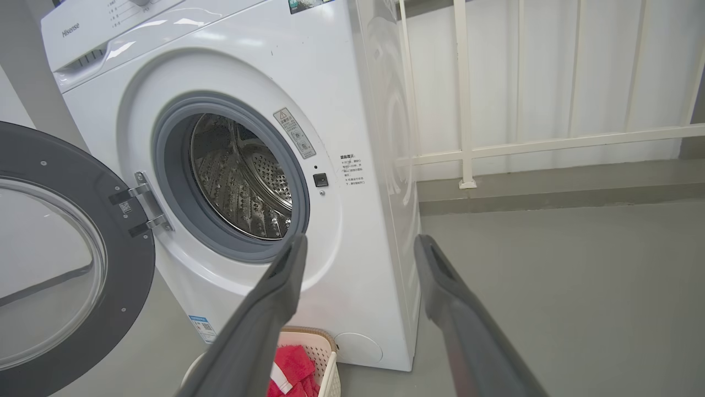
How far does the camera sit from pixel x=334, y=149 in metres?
0.378
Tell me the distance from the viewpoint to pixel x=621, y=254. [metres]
0.719
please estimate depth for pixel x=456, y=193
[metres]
1.095
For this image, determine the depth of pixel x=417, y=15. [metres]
0.906
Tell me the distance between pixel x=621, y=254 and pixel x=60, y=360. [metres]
1.277
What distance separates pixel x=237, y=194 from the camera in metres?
0.761
